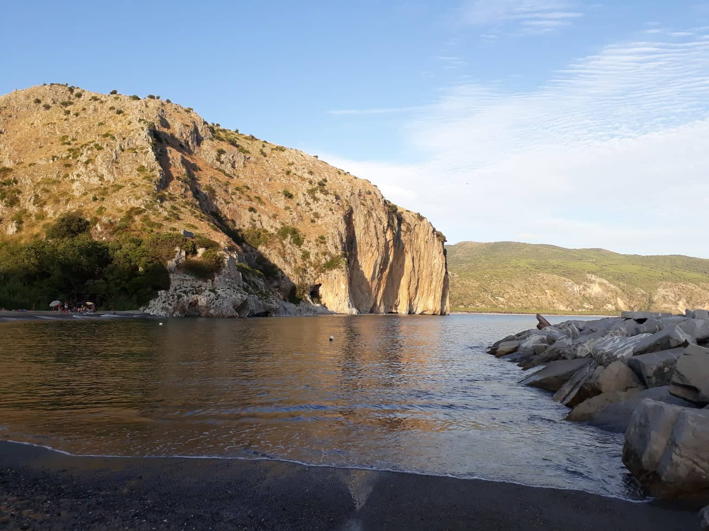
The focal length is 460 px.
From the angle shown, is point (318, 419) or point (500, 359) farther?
point (500, 359)

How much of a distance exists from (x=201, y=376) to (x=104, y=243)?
55821mm

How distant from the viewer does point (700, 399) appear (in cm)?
921

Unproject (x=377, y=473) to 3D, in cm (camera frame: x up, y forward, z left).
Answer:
(-335, 736, -37)

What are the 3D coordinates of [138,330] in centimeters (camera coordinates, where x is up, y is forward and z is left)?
(-493, 3438, 1627)

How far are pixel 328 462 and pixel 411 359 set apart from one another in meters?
15.9

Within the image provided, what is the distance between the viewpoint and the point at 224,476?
695 cm

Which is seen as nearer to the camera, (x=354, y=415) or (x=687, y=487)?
(x=687, y=487)

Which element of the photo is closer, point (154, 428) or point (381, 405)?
point (154, 428)

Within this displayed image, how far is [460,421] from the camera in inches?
437

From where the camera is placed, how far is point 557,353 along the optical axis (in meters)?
20.6

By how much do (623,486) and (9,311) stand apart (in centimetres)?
5406

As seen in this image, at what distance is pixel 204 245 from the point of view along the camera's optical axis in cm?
6650

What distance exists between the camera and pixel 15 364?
17.2 m

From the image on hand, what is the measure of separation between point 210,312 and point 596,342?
170 ft

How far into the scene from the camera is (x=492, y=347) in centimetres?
3127

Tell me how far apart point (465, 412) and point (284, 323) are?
41.6 m

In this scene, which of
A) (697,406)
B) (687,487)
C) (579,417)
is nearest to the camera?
(687,487)

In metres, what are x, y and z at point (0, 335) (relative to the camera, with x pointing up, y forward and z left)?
(-4.22, 27.66, 21.45)

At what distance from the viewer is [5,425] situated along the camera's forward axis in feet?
30.3

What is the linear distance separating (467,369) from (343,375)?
22.1 feet

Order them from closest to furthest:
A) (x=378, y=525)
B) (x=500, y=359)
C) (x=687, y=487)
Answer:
(x=378, y=525) → (x=687, y=487) → (x=500, y=359)

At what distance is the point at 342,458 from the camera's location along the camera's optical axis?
26.4ft
